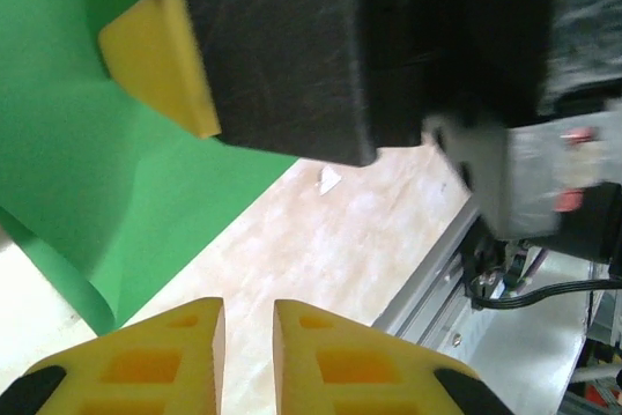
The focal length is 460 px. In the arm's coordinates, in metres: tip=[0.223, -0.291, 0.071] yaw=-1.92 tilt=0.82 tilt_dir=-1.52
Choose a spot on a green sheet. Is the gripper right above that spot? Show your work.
Green sheet: pixel (108, 194)
Going straight down, the gripper lands at: (118, 251)
Offset right in the picture ≈ -0.002 m
Offset up in the picture ≈ 0.018 m
Picture right, in the arm's axes = (cos(yaw), sin(yaw)) = (cos(-1.92), sin(-1.92)) = (-0.342, -0.940)
Picture up, in the arm's axes = (-sin(yaw), cos(yaw)) = (0.940, -0.342)
Move = offset right · picture right + offset up · picture up = -0.002 · (-0.342, -0.940) + 0.018 · (0.940, -0.342) = (0.018, -0.004) m
New position = tip + move = (0.223, -0.291) + (0.018, -0.004) = (0.241, -0.295) m
Distance to move = √(0.018² + (-0.004)²) = 0.018 m
Lined up (within 0.02 m)? 0.018 < 0.02, so yes
